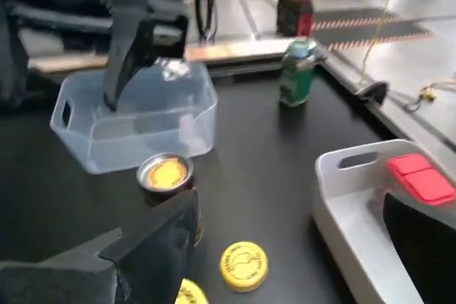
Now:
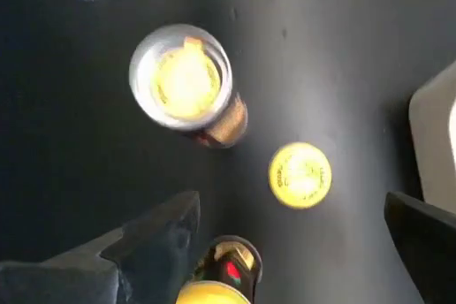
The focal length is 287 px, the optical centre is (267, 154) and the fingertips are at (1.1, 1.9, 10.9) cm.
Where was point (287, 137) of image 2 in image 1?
[232, 237]
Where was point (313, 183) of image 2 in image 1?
[253, 265]
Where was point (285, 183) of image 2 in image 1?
[231, 267]
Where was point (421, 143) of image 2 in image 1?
[326, 234]
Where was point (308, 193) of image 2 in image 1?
[250, 273]
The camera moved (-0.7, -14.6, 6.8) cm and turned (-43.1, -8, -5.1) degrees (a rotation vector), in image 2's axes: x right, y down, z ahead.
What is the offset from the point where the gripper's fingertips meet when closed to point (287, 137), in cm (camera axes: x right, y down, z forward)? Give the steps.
Same point in image 1: (232, 237)
Lens distortion: small
Corrected for the turn = (232, 237) rotated by (43.1, 8, 5.1) degrees = (276, 6)
Parallax in y = 6 - 137 = -131 px
Pixels from centre = 6 - 154 = -148 px
Depth = (focal length · move down - pixels from centre · move ahead) / parallax = (287 · (-14.6) - (-148) · 6.8) / (-131) = (-4190.2 - (-1006.4)) / (-131) = -3183.8 / (-131) = 24.3 cm
Right of the camera = (x - centre x) · depth / focal length = (287 - 267) · 24.3 / 287 = 1.7 cm
Down from the camera = (y - centre y) · depth / focal length = (137 - 154) · 24.3 / 287 = -1.4 cm
From the fingertips = (right, down, depth) - fingertips = (1.7, -1.4, 24.3) - (1.1, 1.9, 10.9) = (0.6, -3.3, 13.4) cm
If I closed now, would that point be between the fingertips? no
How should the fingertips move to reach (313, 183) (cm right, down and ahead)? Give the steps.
Same point in image 1: (253, 265)
Lens distortion: small
Corrected for the turn = (253, 265) rotated by (43.1, 8, 5.1) degrees = (295, 38)
Parallax in y = 38 - 183 = -145 px
Pixels from centre = 38 - 154 = -116 px
Depth = (focal length · move down - pixels from centre · move ahead) / parallax = (287 · (-14.6) - (-116) · 6.8) / (-145) = (-4190.2 - (-788.8)) / (-145) = -3401.4 / (-145) = 23.5 cm
Right of the camera = (x - centre x) · depth / focal length = (313 - 267) · 23.5 / 287 = 3.8 cm
Down from the camera = (y - centre y) · depth / focal length = (183 - 154) · 23.5 / 287 = 2.4 cm
From the fingertips = (right, down, depth) - fingertips = (3.8, 2.4, 23.5) - (1.1, 1.9, 10.9) = (2.7, 0.5, 12.6) cm
If I closed now, would that point be between the fingertips? no
